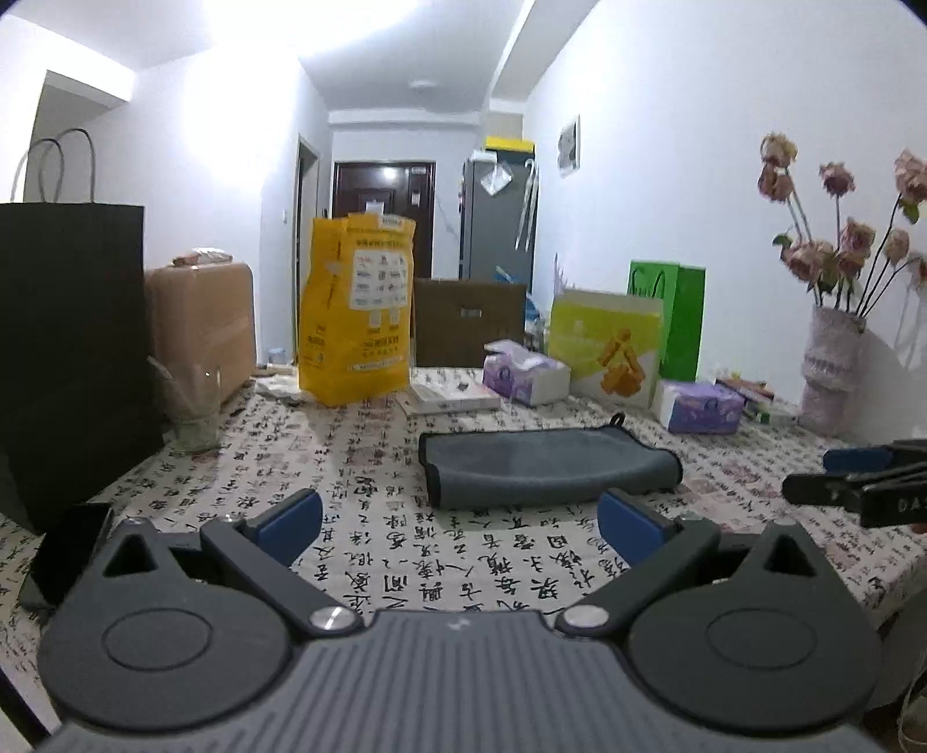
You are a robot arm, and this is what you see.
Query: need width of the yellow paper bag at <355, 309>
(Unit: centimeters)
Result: About 18.3 centimetres across.
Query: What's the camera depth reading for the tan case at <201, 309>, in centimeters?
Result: Roughly 52.7 centimetres.
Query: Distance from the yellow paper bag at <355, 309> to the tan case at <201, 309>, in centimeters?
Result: They're about 23.4 centimetres apart.
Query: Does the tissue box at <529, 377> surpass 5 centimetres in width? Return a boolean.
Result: true
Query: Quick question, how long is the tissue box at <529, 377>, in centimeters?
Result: It's 15.9 centimetres long.
